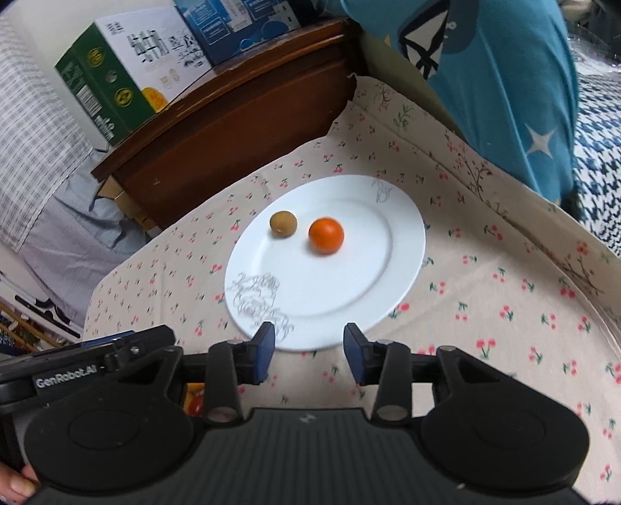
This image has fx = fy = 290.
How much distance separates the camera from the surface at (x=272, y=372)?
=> Around 0.228 metres.
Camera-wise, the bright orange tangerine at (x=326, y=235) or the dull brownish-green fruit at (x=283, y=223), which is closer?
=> The bright orange tangerine.
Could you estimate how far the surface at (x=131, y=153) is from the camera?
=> Around 0.380 metres.
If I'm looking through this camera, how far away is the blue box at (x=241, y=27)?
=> Around 0.442 metres.
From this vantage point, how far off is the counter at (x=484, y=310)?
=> Around 0.182 metres.
